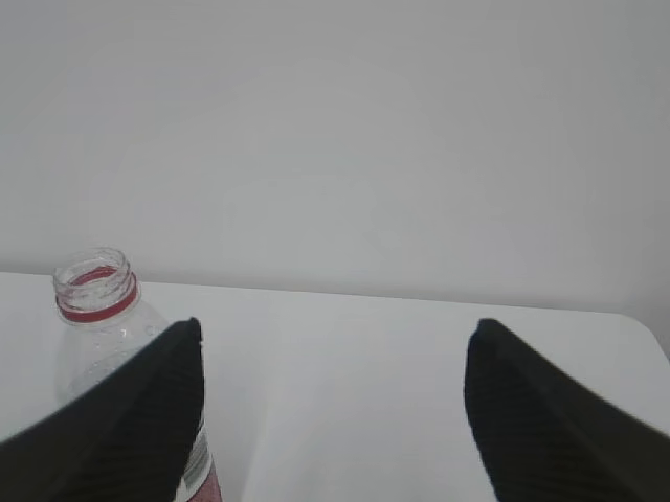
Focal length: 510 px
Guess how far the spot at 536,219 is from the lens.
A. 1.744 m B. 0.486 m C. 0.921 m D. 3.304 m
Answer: B
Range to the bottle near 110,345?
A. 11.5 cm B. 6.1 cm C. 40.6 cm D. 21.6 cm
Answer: D
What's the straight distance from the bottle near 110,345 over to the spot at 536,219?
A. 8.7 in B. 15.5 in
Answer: B
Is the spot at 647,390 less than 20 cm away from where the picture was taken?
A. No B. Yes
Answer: A
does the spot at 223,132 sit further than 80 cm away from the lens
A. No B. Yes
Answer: A
